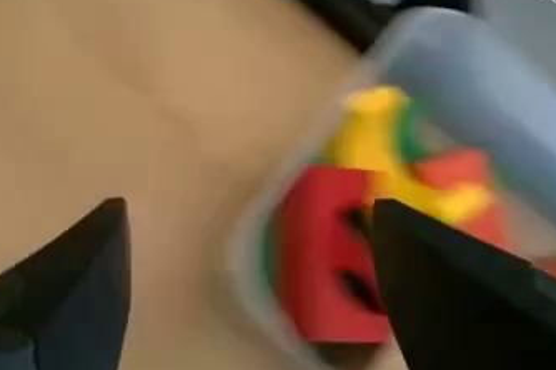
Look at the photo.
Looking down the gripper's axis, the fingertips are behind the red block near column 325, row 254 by 2.5 inches.
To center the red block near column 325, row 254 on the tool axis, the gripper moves 1.3 inches to the right and 1.8 inches down.
